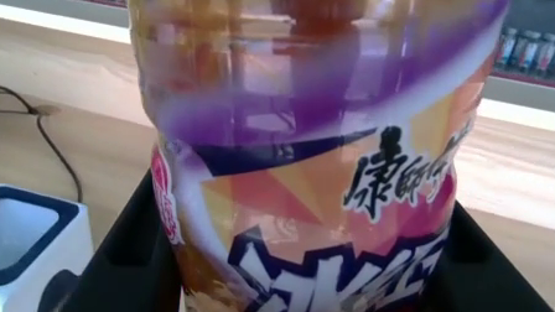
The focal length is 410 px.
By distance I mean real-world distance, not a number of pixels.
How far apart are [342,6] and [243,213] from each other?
1.37 inches

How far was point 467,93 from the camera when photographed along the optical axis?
6.6 centimetres

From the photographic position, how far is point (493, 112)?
412 mm

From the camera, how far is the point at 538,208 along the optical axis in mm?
536

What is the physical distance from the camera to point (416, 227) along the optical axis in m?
0.07

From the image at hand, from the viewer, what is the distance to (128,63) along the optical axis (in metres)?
0.60

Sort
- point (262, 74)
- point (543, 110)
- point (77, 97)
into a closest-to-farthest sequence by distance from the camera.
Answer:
1. point (262, 74)
2. point (543, 110)
3. point (77, 97)

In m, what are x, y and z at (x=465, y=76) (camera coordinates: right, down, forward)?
(0.029, -0.012, 0.063)

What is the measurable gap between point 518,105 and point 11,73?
2.482 feet

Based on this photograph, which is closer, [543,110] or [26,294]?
[26,294]

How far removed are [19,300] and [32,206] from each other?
0.294ft

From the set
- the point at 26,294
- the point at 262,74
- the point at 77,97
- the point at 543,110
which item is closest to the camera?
the point at 262,74

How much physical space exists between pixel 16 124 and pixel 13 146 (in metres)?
0.08

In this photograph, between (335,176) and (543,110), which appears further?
(543,110)

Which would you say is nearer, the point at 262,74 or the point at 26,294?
the point at 262,74

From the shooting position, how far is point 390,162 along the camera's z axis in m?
0.06

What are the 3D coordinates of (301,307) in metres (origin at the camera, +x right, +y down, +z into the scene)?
(0.004, 0.027, 0.073)

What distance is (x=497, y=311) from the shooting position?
71mm

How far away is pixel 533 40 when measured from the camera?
170.2cm

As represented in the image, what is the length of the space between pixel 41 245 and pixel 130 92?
0.39m

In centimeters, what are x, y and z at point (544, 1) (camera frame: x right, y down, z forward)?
(115.3, -66.9, 180.2)

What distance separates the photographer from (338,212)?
0.07 m

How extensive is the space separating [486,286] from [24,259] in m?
0.29
